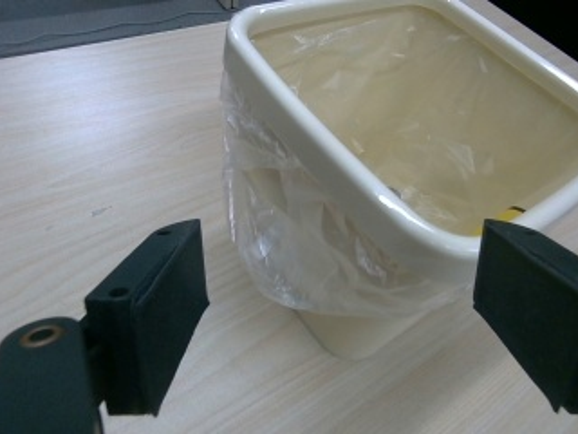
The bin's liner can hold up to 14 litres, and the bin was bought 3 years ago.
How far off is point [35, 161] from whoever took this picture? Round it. ~31 cm
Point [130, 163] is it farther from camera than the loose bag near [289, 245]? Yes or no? yes
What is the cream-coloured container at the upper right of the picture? Bin
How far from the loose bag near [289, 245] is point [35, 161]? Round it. ~24 cm
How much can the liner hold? The liner can hold up to 14 litres.
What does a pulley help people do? A pulley helps people lift loads by changing the direction of a pulling force or reducing the effort needed.
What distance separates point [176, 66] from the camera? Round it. ~40 cm
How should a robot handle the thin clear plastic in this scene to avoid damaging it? Gently, without snagging or tearing it.
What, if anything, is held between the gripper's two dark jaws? The gripper's jaws are open and not holding anything.
